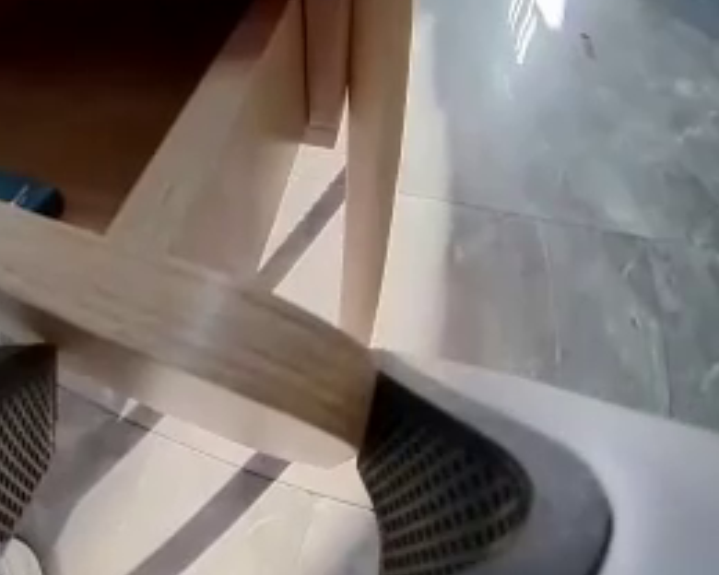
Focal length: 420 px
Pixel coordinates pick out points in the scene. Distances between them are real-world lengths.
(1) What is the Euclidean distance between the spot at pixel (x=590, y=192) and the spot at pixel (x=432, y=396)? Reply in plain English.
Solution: Around 66.6 centimeters.
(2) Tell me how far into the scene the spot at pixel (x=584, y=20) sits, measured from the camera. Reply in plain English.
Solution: The depth is 92.1 centimeters.
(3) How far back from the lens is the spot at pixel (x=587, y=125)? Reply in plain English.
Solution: Roughly 72.0 centimeters from the viewpoint.
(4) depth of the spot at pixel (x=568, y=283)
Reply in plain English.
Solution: Somewhere near 56.8 centimeters.
